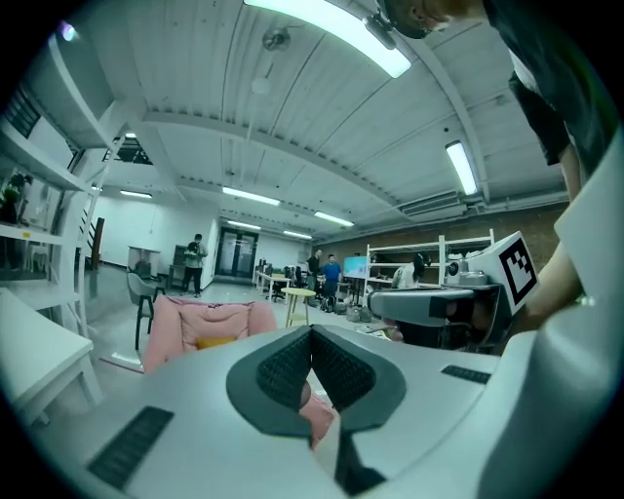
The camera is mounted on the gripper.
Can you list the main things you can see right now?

I can see a gripper, a pink padded seat, white shelves, a small round table, a chair, a screen and several people.

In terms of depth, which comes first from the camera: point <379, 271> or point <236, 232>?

The closer one is point <379, 271>.

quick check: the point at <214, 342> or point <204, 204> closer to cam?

the point at <214, 342>

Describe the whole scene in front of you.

This looks like a large indoor workspace with a pale ribbed ceiling and long bright lights. A gripper fills the foreground with a pink padded item just beyond it, and shelves stand on both sides. Several people are around the room, including one leaning in close at the right.

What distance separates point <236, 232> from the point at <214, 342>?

They're about 547cm apart.

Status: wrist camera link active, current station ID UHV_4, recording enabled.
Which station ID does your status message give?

The station ID is UHV_4.

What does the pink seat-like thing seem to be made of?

Soft padded fabric

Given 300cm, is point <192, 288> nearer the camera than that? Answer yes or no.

No

